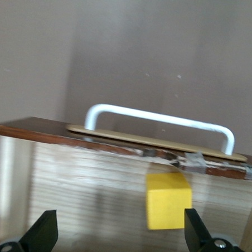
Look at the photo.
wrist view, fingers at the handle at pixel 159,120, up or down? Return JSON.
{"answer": "up"}
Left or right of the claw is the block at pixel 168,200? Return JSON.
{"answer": "right"}
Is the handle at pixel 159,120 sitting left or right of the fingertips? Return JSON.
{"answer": "right"}
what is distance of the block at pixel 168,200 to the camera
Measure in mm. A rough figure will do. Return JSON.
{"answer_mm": 228}
